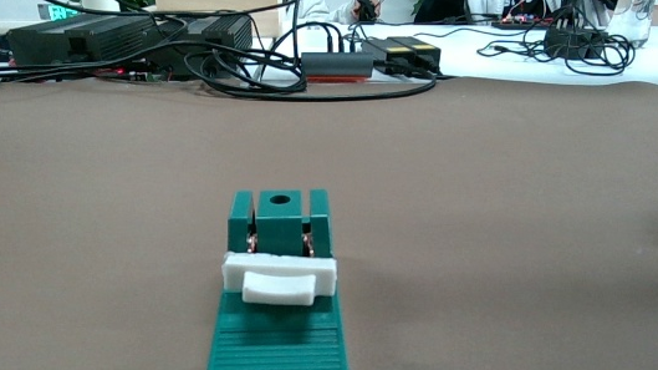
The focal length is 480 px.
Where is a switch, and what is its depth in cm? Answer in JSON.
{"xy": [278, 350], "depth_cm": 15.1}
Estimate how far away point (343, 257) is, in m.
0.25
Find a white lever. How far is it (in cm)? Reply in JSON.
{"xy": [278, 284], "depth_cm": 15.6}
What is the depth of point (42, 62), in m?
0.65
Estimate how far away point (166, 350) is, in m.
0.19
